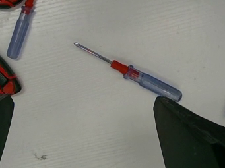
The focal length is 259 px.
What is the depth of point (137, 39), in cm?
34.4
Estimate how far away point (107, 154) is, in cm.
35.1
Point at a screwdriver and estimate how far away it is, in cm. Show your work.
Position in the image: (138, 78)
Edge pixels: (73, 43), (180, 99)
Size in pixels = √((180 - 73)² + (99 - 43)²) = 121 px
Real size ≈ 15.7 cm
Distance = focal length · real size / size in pixels = 259 · 15.7 / 121 = 33.6 cm
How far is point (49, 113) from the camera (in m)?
0.346
